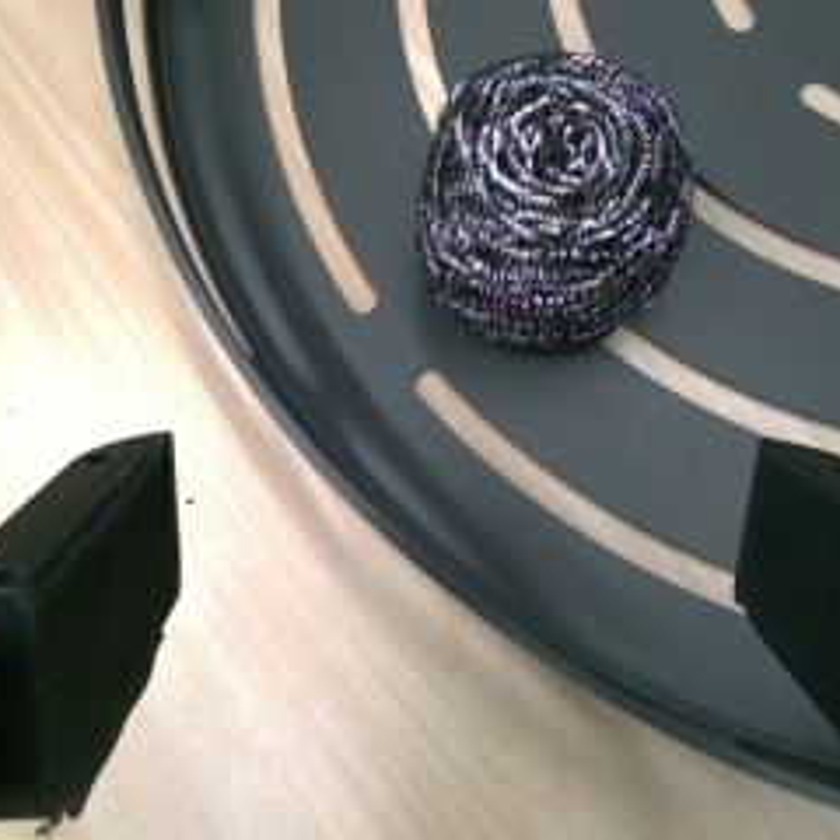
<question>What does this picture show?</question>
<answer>It shows a shiny, dark scouring pad on a slotted dark tray, seen between the fingers of a gripper.</answer>
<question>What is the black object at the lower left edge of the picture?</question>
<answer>It is one of the gripper's fingers.</answer>
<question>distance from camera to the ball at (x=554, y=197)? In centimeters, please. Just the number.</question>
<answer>15.1</answer>
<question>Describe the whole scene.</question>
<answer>A round, dark grey tray with curved slots sits on a pale wooden surface, and a coiled metallic scouring pad rests on it. Two black gripper fingers reach in from the left and right edges of the picture.</answer>
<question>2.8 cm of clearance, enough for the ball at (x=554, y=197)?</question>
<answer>no</answer>
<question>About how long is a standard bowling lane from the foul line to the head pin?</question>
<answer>About 60 feet (18 metres)</answer>
